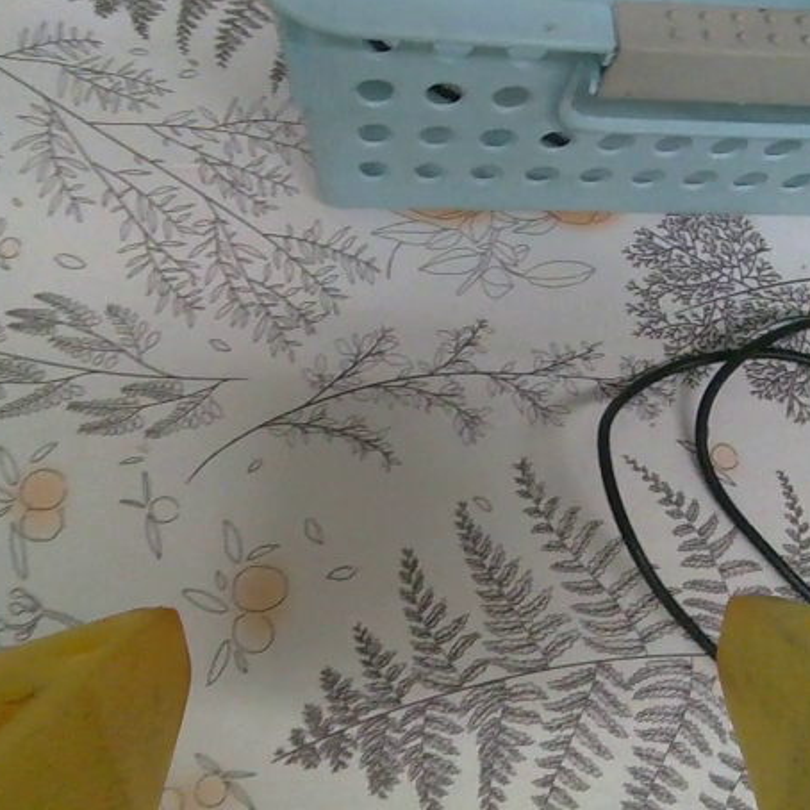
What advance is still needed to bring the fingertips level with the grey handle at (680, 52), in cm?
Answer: About 6.8 cm.
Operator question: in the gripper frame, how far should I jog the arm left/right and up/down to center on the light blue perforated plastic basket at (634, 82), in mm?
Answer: Right: 34 mm, then up: 66 mm.
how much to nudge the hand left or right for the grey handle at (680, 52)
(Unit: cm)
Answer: Right: 4.1 cm.
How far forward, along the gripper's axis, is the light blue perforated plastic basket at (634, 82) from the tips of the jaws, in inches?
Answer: About 2.8 in.
